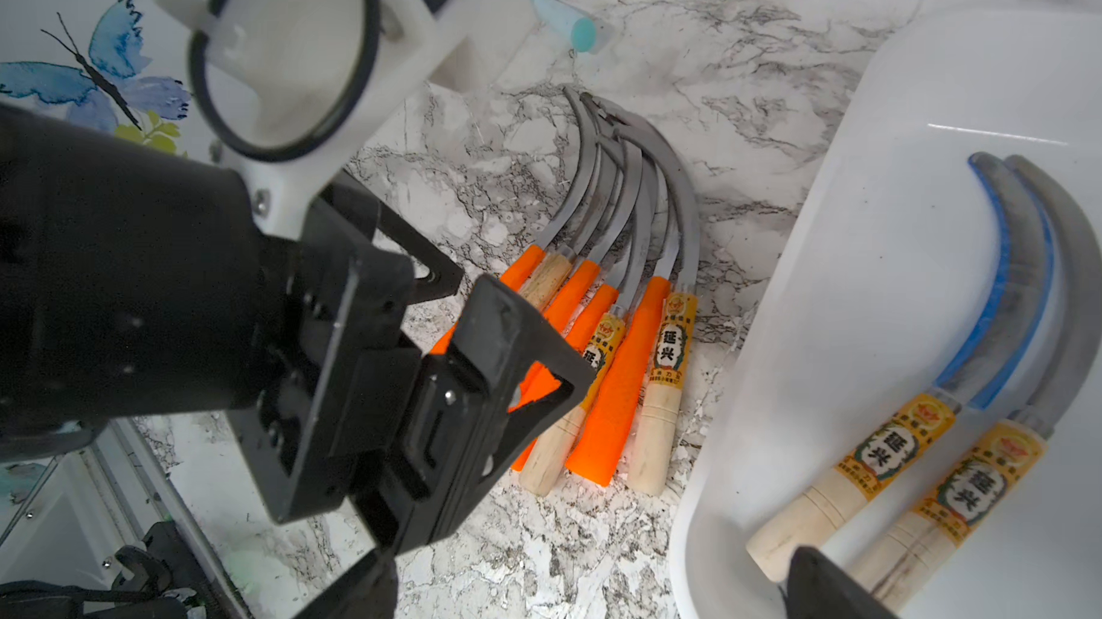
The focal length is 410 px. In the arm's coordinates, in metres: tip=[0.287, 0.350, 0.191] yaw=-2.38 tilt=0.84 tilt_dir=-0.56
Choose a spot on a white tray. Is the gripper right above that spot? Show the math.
White tray: at (1038, 609)
Where the gripper would land: (658, 526)
Error right in the image ≈ 0.184 m
Error up in the image ≈ -0.032 m
Image right, in the arm's axes = (cos(yaw), sin(yaw)) = (cos(-2.38), sin(-2.38)) = (-0.724, -0.690)
Image up, in the arm's axes = (-sin(yaw), cos(yaw)) = (0.690, -0.724)
Move = error right × image right + error up × image up = 0.184 × (-0.724, -0.690) + (-0.032) × (0.690, -0.724) = (-0.155, -0.104) m
Target = tip + move = (0.287, 0.350) + (-0.155, -0.104) = (0.132, 0.246) m
Distance to move = √((-0.155)² + (-0.104)²) = 0.187 m
Lined up (within 0.02 m)? 0.187 ≥ 0.02, so no
